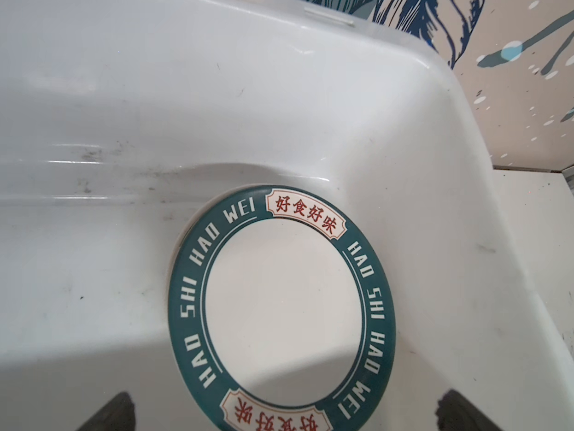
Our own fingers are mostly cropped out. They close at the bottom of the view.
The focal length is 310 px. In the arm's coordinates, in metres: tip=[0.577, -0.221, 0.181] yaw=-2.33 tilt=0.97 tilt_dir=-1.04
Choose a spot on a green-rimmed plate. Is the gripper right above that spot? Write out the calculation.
Green-rimmed plate: at (281, 320)
Where the gripper would land: (214, 399)
Gap right in the image ~ 0.044 m
Gap up in the image ~ 0.047 m
Image right, in the arm's axes = (cos(yaw), sin(yaw)) = (cos(-2.33), sin(-2.33)) = (-0.688, -0.725)
Image up, in the arm's axes = (-sin(yaw), cos(yaw)) = (0.725, -0.688)
Move = gap right * image right + gap up * image up = 0.044 * (-0.688, -0.725) + 0.047 * (0.725, -0.688) = (0.004, -0.064) m
New position = tip + move = (0.577, -0.221) + (0.004, -0.064) = (0.581, -0.285) m
Distance to move = sqrt(0.004**2 + (-0.064)**2) = 0.064 m
Lined up (within 0.02 m)? 0.064 >= 0.02, so no
